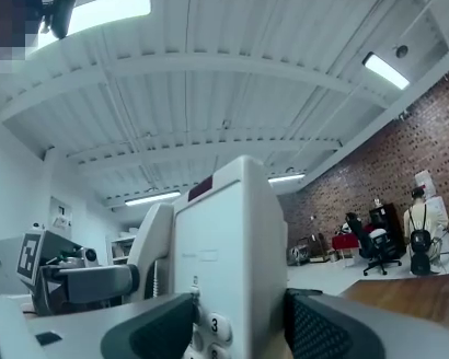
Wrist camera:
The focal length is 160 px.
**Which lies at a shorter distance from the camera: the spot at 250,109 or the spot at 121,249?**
the spot at 250,109

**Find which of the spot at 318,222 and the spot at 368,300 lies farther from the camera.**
the spot at 318,222

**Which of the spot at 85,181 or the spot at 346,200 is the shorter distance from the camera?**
the spot at 85,181

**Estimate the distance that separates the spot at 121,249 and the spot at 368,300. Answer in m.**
4.08 m

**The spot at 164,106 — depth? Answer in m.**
1.97 m

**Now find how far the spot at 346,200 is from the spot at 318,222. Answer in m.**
1.20 m

